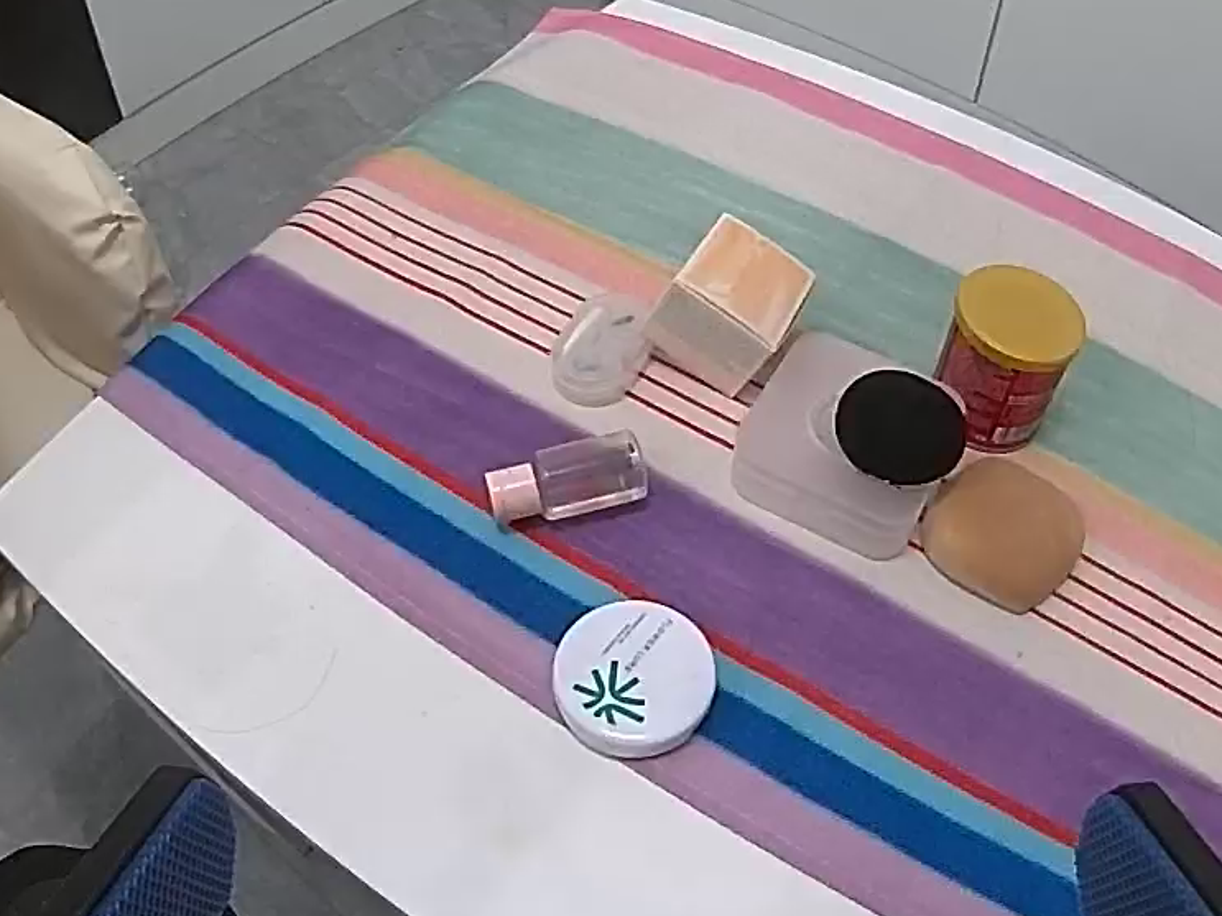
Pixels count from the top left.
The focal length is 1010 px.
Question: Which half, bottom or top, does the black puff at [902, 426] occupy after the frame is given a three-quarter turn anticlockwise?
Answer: Bottom.

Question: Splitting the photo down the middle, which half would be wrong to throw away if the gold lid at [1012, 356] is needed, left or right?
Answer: Right.

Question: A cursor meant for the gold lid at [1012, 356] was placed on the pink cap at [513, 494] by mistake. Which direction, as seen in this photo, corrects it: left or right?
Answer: Right.

